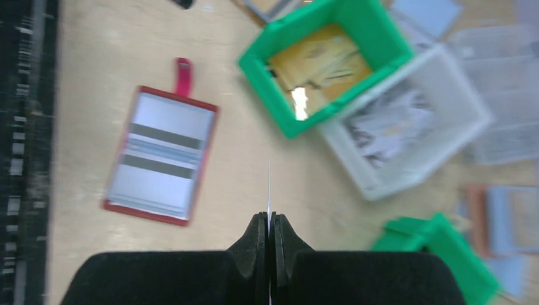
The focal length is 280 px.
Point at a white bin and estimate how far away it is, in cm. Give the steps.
Position in the image: (433, 72)
Opposite edges: (346, 170), (470, 83)
Apparent span = √((470 − 346)² + (170 − 83)²) = 151 px
Actual span ≈ 19.0 cm
Distance = focal length × actual span ÷ apparent span = 280 × 19.0 ÷ 151 = 35.2 cm
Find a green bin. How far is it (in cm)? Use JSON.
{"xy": [360, 15], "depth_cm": 35.8}
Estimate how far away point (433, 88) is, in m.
0.376
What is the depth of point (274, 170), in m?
0.373
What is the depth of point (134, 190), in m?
0.329
